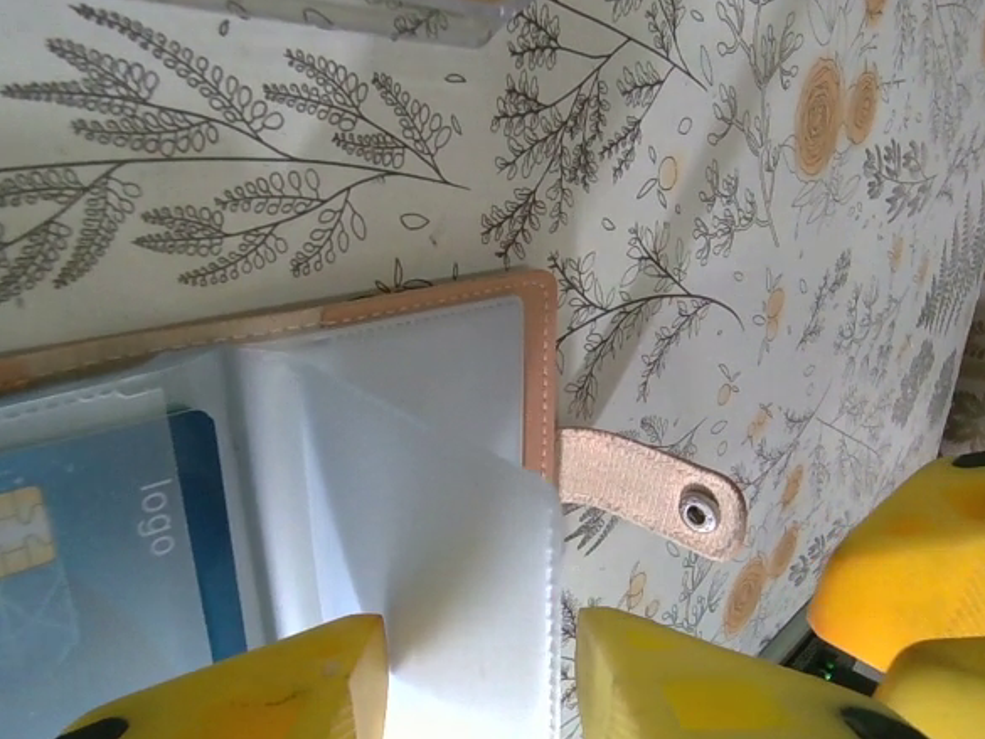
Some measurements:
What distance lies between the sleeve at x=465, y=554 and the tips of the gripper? 1.7 cm
